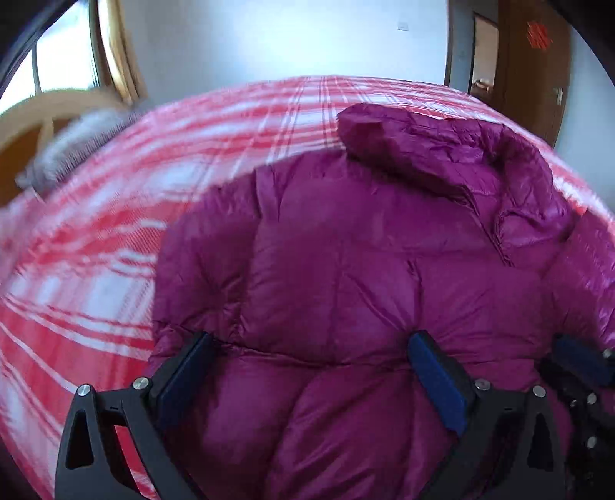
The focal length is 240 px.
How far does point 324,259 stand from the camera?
0.12 meters

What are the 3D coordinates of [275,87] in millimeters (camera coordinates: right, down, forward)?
(-112, -576, 611)

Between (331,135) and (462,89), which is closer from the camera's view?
(331,135)

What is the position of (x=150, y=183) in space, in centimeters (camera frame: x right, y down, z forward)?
(-20.1, -10.2, 23.6)

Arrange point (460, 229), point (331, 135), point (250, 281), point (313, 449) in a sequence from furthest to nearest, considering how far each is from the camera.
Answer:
1. point (331, 135)
2. point (460, 229)
3. point (250, 281)
4. point (313, 449)

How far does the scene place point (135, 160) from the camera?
310 mm

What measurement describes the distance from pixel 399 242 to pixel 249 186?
0.346 feet

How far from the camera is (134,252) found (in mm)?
165

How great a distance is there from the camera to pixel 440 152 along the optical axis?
0.667ft

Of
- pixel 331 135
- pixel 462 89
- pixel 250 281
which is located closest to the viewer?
pixel 250 281

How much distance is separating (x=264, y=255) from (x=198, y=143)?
29.6 centimetres

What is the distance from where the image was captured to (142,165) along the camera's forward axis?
11.18 inches

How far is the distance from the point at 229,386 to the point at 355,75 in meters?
2.10

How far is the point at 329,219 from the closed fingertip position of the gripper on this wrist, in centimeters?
6.2

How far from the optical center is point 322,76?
31.18 inches

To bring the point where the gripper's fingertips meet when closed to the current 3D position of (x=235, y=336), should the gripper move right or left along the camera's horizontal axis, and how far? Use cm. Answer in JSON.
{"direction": "left", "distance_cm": 3.5}

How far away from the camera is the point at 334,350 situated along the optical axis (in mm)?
97

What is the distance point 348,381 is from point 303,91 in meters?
0.67

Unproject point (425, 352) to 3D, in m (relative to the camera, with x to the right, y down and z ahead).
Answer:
(0.047, 0.036, 0.084)

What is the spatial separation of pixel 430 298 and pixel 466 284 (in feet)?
0.09

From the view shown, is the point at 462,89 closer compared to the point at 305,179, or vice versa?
the point at 305,179

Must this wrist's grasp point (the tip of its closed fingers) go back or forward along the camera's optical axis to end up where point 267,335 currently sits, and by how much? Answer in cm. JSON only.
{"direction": "back", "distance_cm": 2.9}

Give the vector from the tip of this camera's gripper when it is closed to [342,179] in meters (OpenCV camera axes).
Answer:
(0.022, -0.093, 0.024)

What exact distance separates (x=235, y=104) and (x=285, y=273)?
0.58 meters

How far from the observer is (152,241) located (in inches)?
6.80

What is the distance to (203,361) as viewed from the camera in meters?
0.09

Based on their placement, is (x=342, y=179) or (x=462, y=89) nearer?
(x=342, y=179)
